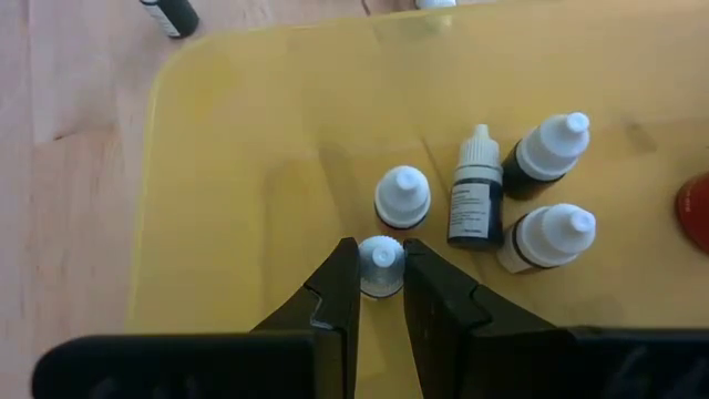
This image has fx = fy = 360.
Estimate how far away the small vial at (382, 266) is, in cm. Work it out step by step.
Actual size ≈ 1.7 cm
Edge pixels: (382, 236), (382, 297)
Size in pixels = 297 - 236 = 61 px
Depth = focal length * actual size / size in pixels = 360 * 1.7 / 61 = 10.0 cm
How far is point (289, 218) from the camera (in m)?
0.149
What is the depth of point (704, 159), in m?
0.140
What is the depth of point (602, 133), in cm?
14.7
